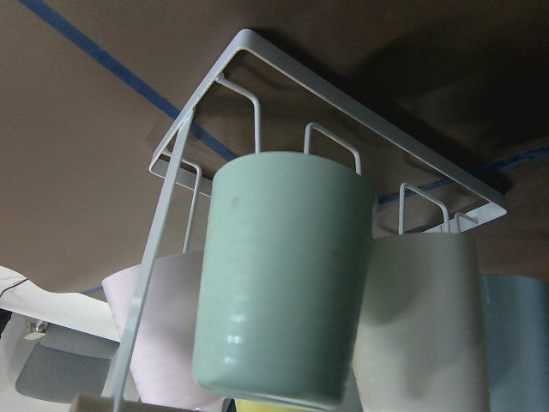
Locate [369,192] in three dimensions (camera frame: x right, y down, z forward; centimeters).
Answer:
(3.8, -0.6, 16.3)

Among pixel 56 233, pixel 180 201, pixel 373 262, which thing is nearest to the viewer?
pixel 373 262

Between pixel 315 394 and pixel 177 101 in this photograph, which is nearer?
pixel 315 394

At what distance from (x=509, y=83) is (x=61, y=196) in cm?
34.2

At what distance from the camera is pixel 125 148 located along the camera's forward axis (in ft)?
0.929

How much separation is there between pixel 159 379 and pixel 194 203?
107 millimetres

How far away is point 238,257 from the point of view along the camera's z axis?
0.139 metres

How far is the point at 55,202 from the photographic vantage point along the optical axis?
35.4cm

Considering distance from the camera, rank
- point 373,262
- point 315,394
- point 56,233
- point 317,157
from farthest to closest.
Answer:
point 56,233
point 373,262
point 317,157
point 315,394

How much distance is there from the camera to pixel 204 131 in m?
0.263

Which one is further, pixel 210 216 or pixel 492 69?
pixel 492 69

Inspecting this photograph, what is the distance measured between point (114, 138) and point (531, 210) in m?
0.315

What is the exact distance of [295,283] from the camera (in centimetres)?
13.3

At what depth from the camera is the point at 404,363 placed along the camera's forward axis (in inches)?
6.80

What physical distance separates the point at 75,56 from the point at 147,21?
5.2cm

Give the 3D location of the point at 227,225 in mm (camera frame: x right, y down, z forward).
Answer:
(-18, 6, 148)

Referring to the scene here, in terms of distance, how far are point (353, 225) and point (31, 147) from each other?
25.4 centimetres

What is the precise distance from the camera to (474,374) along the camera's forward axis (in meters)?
0.171

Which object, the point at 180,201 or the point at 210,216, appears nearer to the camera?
the point at 210,216

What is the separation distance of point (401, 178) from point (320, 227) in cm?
16.8

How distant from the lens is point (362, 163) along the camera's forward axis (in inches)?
10.91

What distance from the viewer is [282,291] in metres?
0.131

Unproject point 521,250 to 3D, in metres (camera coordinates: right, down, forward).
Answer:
(0.224, 0.038, 0.362)
